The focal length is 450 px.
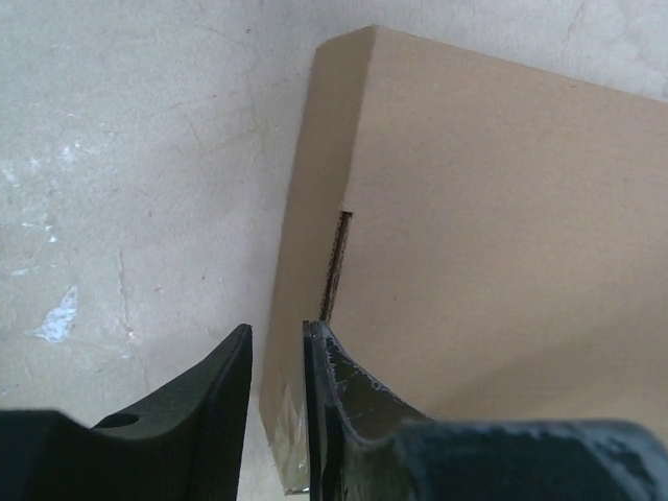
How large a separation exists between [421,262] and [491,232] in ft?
0.10

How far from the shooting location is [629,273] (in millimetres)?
208

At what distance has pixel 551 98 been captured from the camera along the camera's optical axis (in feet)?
0.55

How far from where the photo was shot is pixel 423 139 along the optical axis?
6.05 inches

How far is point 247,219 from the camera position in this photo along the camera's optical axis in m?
0.21

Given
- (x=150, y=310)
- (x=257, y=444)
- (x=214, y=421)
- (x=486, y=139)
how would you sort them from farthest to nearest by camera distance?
(x=257, y=444) > (x=150, y=310) > (x=486, y=139) > (x=214, y=421)

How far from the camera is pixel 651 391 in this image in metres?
0.24

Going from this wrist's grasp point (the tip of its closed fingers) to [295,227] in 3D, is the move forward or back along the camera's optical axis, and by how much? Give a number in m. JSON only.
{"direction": "forward", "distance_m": 0.052}

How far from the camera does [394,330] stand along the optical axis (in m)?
0.17

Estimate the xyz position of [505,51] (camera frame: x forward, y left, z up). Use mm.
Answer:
(225, -84, 98)

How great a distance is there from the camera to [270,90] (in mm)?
195

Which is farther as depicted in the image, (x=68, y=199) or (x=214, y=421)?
(x=68, y=199)

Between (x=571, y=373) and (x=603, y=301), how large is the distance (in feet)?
0.12

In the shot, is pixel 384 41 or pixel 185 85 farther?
pixel 185 85

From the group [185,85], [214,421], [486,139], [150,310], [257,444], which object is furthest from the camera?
[257,444]

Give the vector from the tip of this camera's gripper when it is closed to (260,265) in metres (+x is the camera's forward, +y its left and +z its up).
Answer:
(0.071, 0.019, 0.018)

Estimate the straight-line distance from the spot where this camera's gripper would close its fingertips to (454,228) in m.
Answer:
0.07

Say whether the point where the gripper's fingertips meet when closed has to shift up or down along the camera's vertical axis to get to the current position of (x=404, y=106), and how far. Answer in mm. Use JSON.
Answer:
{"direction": "up", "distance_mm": 72}

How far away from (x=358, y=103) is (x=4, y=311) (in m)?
0.17

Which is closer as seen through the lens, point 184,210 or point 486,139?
point 486,139

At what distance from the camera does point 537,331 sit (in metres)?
0.20

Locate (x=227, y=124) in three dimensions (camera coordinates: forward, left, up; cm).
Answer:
(19.3, 4.7, 5.5)

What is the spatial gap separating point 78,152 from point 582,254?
0.705ft

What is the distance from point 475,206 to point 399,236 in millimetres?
32

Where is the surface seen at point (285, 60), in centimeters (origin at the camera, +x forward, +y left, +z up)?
(19.3, 2.1, 8.2)

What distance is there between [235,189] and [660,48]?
243mm

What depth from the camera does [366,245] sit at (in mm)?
160
